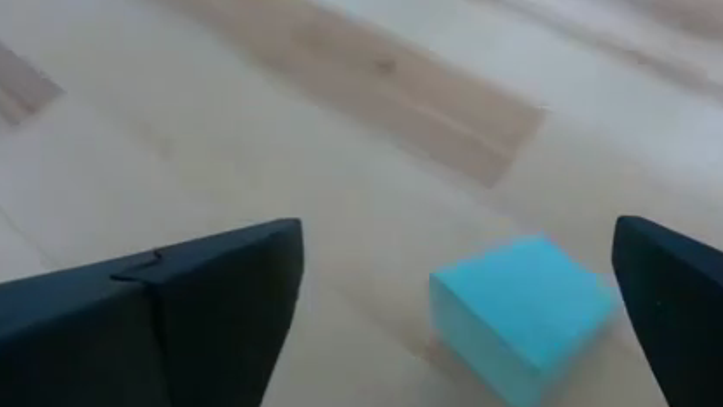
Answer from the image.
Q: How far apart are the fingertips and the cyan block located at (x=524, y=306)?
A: about 3.1 centimeters
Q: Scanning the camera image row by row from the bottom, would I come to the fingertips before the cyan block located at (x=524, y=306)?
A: no
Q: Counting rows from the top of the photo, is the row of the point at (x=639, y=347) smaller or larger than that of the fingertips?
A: larger
